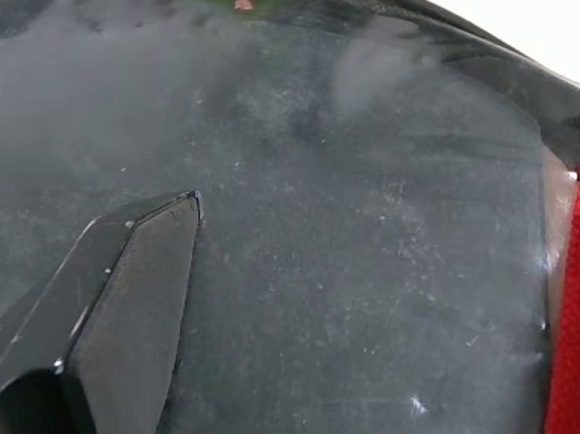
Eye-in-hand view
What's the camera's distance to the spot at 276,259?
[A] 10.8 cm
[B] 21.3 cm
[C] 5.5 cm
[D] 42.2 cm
[A] 10.8 cm
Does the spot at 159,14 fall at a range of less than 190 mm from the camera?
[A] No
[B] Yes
[B] Yes
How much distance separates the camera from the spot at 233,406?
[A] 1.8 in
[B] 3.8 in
[B] 3.8 in
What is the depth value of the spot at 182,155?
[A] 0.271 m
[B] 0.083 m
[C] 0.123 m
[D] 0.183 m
[C] 0.123 m
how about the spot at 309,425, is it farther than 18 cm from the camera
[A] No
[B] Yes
[A] No
